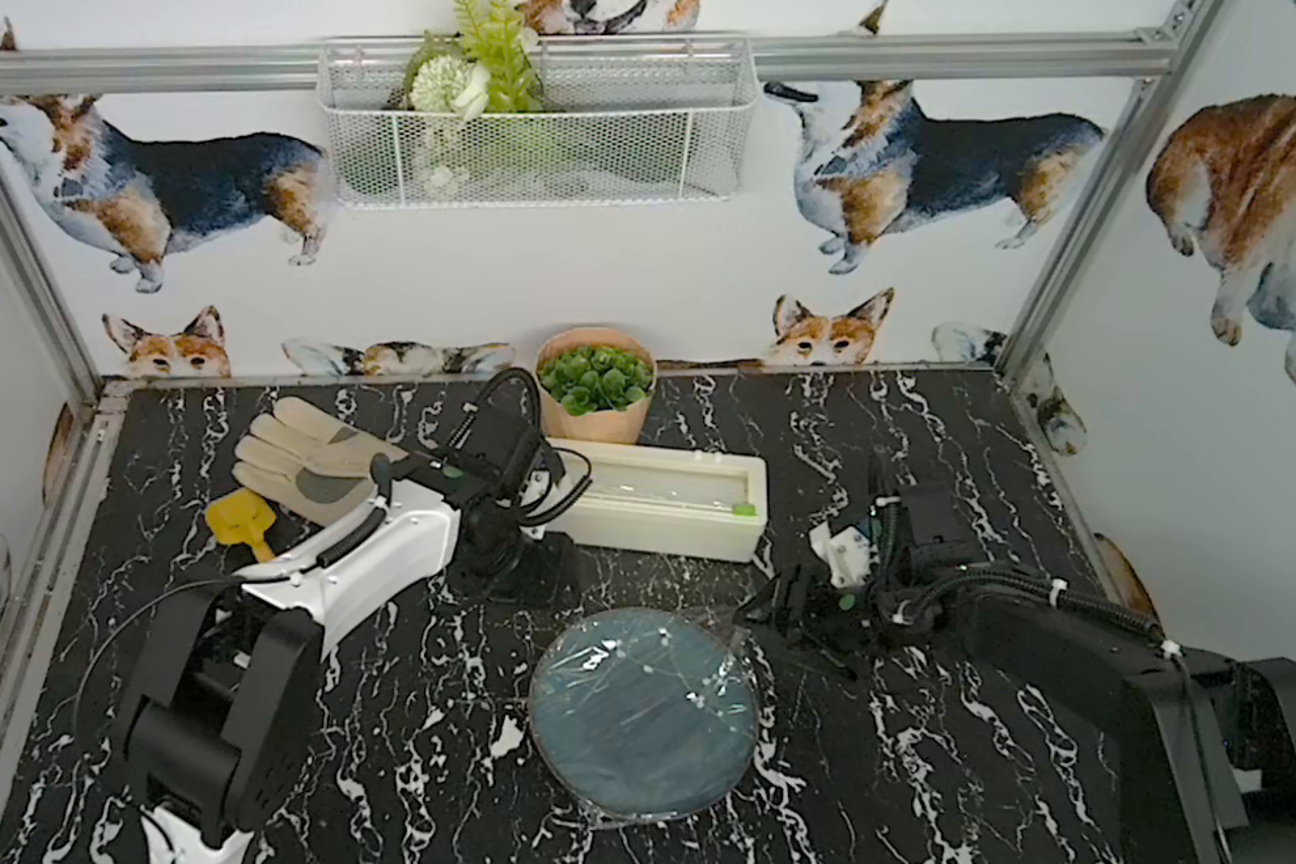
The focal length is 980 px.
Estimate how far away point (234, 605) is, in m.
0.56
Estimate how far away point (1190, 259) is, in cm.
96.9
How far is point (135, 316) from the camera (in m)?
1.20
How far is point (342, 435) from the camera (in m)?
1.17
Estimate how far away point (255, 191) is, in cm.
106.9
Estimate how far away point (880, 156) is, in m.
1.06
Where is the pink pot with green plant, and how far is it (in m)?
(594, 384), 1.034 m
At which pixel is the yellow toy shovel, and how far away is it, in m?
(240, 517), 1.088 m
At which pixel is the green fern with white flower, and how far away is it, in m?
(482, 63), 0.835 m
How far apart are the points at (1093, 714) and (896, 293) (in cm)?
75.0
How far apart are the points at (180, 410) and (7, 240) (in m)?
0.27
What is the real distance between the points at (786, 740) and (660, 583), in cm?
20.6
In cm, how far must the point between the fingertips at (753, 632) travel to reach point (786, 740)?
10.6
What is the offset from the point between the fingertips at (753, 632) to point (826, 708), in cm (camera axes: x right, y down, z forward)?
7.5, 7.7, 1.5
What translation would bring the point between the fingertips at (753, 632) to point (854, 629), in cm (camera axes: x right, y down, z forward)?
5.5, -2.4, -12.0
